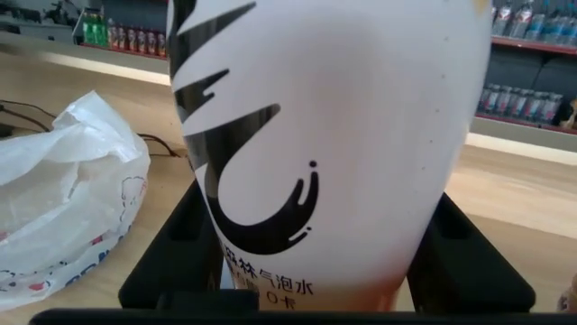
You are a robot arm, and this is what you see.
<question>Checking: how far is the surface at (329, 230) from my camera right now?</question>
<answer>66 millimeters</answer>
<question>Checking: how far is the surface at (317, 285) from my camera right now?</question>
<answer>74 millimeters</answer>
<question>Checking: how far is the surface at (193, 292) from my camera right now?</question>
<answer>63 millimeters</answer>
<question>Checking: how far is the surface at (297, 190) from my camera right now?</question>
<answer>62 millimeters</answer>
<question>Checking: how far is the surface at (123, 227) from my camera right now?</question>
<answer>353 millimeters</answer>
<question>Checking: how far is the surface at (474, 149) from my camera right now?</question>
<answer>481 millimeters</answer>
